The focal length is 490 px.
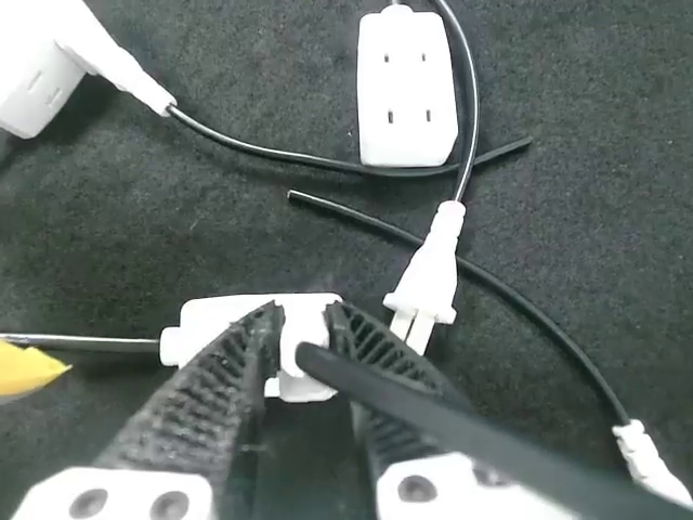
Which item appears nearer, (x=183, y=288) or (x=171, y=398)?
(x=171, y=398)

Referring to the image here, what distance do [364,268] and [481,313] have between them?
0.131 ft

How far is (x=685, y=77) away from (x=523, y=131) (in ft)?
0.20

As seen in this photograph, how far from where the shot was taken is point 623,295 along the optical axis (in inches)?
6.21

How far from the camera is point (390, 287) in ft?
0.52

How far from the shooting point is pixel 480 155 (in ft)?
0.55

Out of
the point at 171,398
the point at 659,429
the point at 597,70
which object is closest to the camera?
the point at 171,398

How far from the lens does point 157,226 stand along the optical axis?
6.48 inches

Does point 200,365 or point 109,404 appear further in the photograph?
point 109,404

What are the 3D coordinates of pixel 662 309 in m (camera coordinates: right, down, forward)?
(0.102, 0.018, 0.157)

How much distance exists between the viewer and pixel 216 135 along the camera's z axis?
0.540ft

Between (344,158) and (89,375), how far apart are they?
108mm

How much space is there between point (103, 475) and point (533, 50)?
17.7 centimetres

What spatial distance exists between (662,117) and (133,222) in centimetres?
18.2

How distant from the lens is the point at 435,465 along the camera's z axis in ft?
0.26

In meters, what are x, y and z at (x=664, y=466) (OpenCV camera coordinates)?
(0.092, 0.061, 0.140)

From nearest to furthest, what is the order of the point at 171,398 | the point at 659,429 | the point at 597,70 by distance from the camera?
the point at 171,398 < the point at 659,429 < the point at 597,70

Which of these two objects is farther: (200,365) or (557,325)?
(557,325)

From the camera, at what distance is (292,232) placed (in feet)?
0.54

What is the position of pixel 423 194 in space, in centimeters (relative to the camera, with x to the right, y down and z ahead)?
(2.8, -1.9, 16.5)

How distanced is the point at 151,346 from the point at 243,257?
0.04m

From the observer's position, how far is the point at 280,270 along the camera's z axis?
6.35 inches

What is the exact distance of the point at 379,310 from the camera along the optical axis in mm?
158
